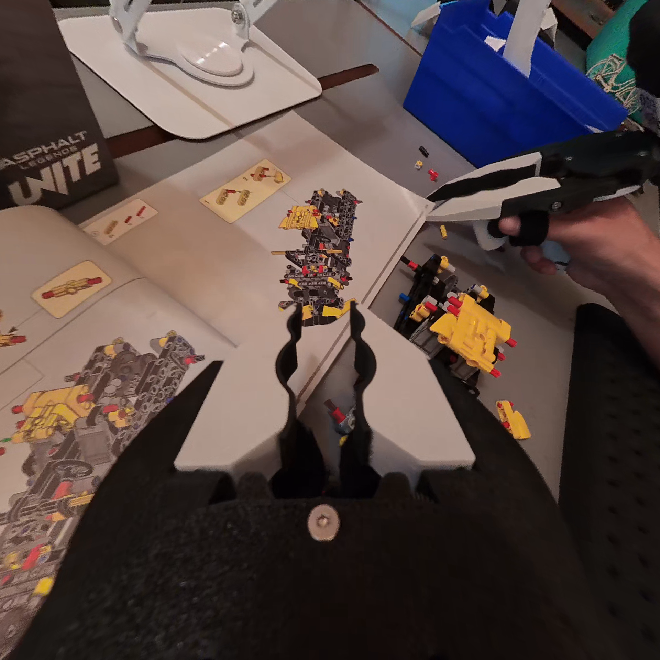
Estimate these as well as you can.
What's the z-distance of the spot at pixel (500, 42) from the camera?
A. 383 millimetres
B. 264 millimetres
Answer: A. 383 millimetres
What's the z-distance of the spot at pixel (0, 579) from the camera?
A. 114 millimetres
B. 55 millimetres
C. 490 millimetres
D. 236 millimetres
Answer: A. 114 millimetres
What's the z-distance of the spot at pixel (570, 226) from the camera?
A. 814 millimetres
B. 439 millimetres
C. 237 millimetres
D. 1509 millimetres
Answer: C. 237 millimetres
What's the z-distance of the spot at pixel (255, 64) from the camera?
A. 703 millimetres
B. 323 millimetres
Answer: B. 323 millimetres
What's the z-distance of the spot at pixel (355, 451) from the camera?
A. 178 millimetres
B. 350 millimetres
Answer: A. 178 millimetres
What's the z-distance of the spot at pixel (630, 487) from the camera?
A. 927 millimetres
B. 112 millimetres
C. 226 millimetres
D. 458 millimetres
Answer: C. 226 millimetres
